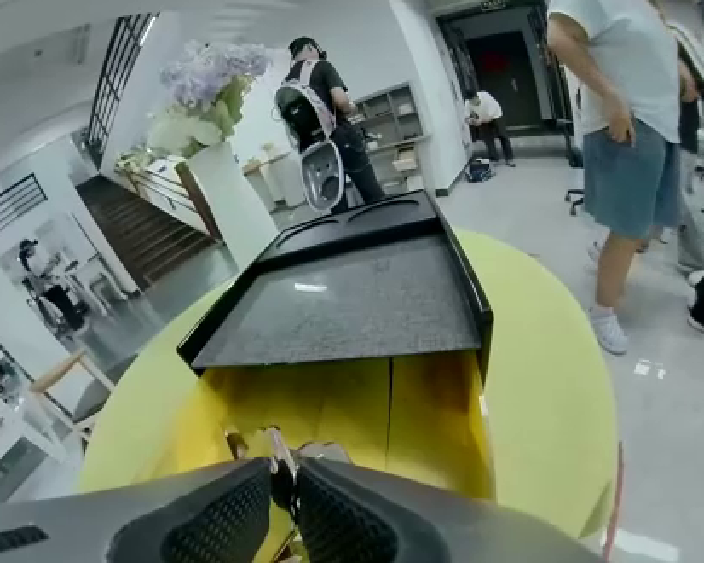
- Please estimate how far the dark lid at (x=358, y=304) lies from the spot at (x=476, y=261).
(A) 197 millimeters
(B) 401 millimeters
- A
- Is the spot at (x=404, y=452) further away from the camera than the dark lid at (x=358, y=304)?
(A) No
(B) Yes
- A
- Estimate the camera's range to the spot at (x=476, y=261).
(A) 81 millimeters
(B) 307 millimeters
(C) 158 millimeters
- B
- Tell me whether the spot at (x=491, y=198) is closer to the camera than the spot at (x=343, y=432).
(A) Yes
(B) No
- B
